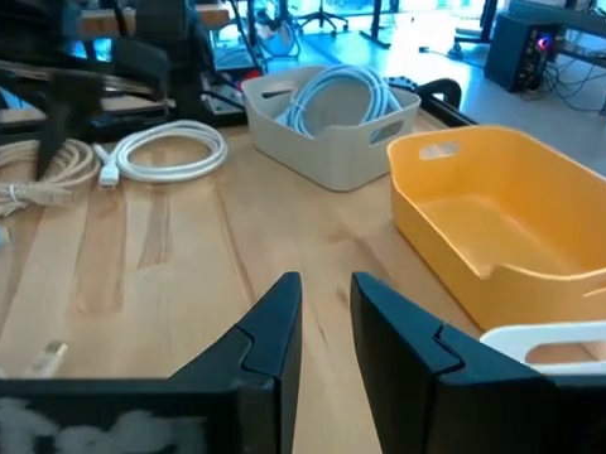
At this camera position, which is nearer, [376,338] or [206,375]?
[206,375]

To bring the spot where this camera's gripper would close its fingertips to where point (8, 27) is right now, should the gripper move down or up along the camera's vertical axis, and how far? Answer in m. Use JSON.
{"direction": "up", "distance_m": 0.150}

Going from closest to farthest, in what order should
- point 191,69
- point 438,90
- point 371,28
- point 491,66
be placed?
1. point 191,69
2. point 438,90
3. point 491,66
4. point 371,28

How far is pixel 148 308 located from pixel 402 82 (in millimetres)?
561

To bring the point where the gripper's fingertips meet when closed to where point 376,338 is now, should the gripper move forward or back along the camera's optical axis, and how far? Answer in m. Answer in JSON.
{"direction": "back", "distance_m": 0.023}

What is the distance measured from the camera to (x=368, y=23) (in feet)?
14.212

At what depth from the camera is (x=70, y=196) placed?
0.438 meters

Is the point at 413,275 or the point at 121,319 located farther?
the point at 413,275

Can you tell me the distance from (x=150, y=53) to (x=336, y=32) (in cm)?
440.1

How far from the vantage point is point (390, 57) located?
3637 mm

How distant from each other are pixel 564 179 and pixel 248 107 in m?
0.349

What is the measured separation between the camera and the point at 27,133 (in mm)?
551

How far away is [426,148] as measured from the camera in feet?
1.317

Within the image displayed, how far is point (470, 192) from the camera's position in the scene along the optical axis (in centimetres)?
43.9

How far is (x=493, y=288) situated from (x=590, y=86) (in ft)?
11.937

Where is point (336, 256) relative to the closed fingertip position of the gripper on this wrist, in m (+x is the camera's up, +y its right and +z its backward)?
(-0.009, 0.022, -0.265)

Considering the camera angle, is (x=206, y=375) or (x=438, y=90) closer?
(x=206, y=375)

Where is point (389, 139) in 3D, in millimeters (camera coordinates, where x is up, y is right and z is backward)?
(96, 95, -451)

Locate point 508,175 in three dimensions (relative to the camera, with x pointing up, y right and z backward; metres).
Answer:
(0.052, 0.206, -0.414)

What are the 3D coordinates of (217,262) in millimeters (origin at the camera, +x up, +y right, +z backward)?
(-32, -77, -367)

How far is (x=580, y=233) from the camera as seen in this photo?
1.137 feet

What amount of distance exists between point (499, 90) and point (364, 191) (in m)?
3.212

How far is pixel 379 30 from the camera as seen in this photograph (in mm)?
4232

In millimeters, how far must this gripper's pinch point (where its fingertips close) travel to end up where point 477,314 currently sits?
231

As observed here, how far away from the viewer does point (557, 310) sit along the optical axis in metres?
0.261

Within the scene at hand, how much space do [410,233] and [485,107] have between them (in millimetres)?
2902

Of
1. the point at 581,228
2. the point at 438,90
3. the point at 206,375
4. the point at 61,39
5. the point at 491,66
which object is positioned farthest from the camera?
the point at 491,66
